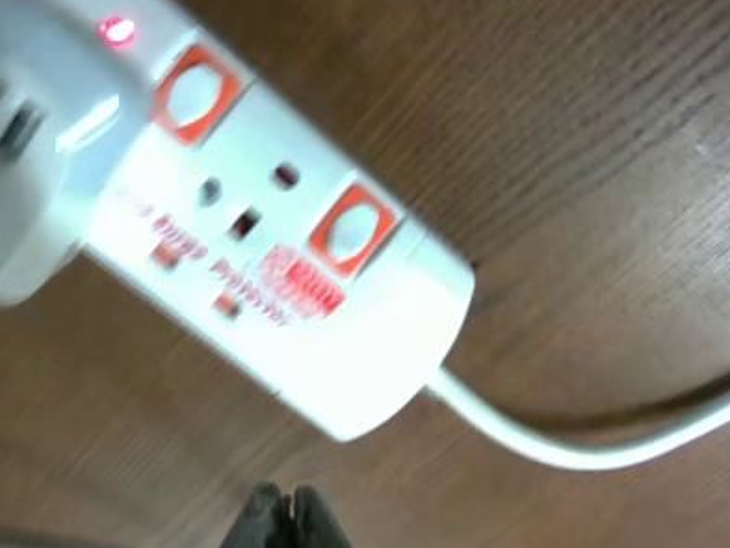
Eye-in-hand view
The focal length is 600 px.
How far from the camera would you say the strip @ <259, 264> is? Give it in cm. Digits only.
=> 17.0
Estimate depth: the surface at <6, 119>. Give it in cm. Digits only.
=> 12.0
Is it the surface at <212, 253> or the surface at <162, 353> that's closer to the camera?
=> surface at <212, 253>
